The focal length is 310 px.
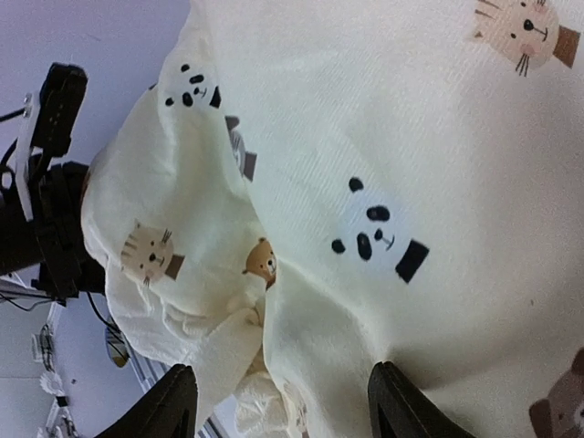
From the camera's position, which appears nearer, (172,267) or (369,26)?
(369,26)

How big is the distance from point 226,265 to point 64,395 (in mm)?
837

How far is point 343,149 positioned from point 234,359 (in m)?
0.107

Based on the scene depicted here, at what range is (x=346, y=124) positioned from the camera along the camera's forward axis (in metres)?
0.086

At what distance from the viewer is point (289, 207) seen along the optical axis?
0.108 meters

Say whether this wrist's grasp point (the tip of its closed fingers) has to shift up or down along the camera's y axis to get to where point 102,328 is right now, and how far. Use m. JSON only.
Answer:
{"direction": "down", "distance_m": 0.155}

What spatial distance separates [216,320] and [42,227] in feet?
0.422

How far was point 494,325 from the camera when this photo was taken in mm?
66

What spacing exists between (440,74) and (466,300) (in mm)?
59

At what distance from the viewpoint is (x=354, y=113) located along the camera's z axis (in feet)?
0.275

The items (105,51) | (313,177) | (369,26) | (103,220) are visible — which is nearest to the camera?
(369,26)

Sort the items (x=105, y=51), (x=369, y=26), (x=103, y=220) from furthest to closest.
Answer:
(x=105, y=51) → (x=103, y=220) → (x=369, y=26)

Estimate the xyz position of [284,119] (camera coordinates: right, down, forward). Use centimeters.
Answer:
(0.0, -3.3, 10.2)

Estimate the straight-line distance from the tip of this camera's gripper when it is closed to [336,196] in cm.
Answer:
6.1

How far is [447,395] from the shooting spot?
0.072 metres

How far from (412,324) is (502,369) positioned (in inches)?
1.16

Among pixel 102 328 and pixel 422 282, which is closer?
pixel 422 282

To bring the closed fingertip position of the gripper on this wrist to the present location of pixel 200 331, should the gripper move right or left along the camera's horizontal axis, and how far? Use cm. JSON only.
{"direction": "left", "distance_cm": 4.3}

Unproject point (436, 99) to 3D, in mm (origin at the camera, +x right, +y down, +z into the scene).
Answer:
(38, -30, 69)

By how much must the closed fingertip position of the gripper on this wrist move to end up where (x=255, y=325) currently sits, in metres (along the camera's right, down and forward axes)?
(-0.014, -0.001, 0.052)

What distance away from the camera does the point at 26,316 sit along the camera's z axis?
2.231 ft

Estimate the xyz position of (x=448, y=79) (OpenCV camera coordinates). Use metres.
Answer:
(0.041, -0.035, 0.066)

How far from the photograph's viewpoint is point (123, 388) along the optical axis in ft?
1.416

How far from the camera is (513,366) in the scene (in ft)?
0.199

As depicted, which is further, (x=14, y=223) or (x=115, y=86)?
(x=115, y=86)

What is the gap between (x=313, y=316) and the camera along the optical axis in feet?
0.347

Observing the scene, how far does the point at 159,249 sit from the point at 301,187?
0.084 meters
